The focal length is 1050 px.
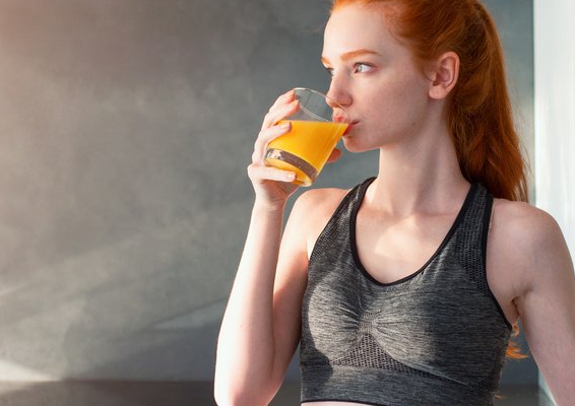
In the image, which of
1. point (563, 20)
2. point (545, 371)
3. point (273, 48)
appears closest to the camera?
point (545, 371)

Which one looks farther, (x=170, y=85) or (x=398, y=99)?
(x=170, y=85)

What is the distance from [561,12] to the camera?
229 cm

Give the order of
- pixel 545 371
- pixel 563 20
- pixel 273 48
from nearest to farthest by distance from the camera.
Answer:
1. pixel 545 371
2. pixel 563 20
3. pixel 273 48

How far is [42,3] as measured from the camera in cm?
280

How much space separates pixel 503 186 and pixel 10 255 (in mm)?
1671

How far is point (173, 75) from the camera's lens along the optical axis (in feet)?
9.16

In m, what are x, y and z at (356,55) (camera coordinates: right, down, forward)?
(0.09, -0.19, 1.35)

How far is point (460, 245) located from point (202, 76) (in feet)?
5.00

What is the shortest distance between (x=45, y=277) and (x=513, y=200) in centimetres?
163

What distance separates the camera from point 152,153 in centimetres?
280

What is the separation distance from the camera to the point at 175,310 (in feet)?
9.13

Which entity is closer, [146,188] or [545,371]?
[545,371]

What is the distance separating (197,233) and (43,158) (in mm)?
449

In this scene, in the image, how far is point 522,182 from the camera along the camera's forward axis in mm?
1529

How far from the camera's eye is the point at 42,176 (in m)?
2.81

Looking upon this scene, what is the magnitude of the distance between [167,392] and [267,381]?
1207 millimetres

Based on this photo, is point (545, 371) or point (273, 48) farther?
point (273, 48)

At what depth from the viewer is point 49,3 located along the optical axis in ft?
9.20

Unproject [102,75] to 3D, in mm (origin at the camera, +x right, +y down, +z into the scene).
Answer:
(-480, -329, 2800)

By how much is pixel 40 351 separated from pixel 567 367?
181 centimetres

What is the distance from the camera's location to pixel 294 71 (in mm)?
2764

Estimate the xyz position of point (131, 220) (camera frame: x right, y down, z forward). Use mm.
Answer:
(-408, 49, 2795)
